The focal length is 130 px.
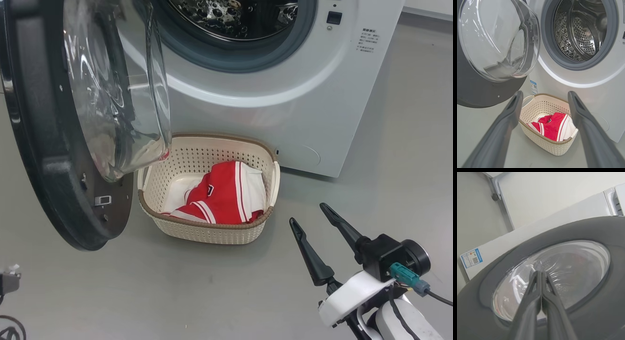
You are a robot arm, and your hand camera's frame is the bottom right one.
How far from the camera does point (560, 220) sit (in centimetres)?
47.8

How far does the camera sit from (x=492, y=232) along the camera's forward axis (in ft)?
3.042

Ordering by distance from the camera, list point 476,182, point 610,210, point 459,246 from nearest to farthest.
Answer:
point 610,210 < point 459,246 < point 476,182

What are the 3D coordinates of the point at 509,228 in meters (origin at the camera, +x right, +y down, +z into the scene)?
(-0.265, -0.237, 1.142)

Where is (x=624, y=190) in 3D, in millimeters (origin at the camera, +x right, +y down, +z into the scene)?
(259, -204, 402)

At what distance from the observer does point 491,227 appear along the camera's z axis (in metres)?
0.929

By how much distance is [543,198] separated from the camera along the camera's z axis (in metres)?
1.034

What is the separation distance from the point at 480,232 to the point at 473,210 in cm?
13.3

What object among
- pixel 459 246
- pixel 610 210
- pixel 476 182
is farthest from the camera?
pixel 476 182

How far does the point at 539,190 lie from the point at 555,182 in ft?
0.433

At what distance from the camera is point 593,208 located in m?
0.445

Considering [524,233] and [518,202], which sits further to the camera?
[518,202]

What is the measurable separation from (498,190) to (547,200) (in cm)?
43.1

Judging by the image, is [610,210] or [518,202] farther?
[518,202]

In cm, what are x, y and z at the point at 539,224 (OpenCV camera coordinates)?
(-0.3, -12.1, 50.4)

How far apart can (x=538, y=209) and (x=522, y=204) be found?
140 mm

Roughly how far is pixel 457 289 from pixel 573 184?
98.3 centimetres

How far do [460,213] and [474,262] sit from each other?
0.943 feet

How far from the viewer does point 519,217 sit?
1096 millimetres

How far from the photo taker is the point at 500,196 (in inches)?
44.14

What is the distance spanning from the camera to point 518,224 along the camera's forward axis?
3.620 feet

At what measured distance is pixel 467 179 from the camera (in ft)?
2.647

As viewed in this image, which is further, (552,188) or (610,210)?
(552,188)
